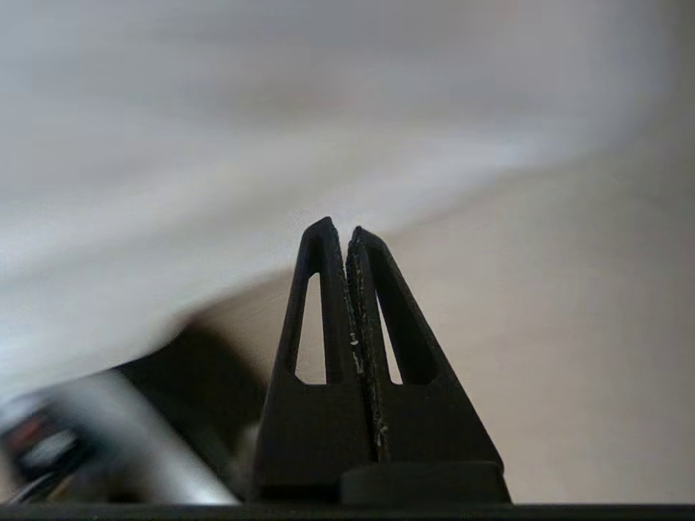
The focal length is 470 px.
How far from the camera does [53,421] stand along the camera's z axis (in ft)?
2.190

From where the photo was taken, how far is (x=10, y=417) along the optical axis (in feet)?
2.254

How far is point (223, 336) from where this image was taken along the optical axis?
0.815 meters

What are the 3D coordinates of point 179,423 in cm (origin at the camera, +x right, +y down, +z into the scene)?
(-24.1, 23.5, 64.7)

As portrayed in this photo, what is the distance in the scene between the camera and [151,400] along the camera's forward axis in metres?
0.639

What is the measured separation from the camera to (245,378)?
785 millimetres

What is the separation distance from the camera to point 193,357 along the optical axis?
0.734 metres

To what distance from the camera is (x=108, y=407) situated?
2.070 feet

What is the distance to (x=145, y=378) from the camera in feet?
2.150

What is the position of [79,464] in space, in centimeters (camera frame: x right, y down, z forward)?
(-41.6, 31.8, 68.4)

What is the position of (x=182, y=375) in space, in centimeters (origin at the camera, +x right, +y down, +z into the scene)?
(-25.5, 17.8, 69.7)

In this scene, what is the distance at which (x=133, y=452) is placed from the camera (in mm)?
642

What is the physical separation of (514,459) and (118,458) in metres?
0.624
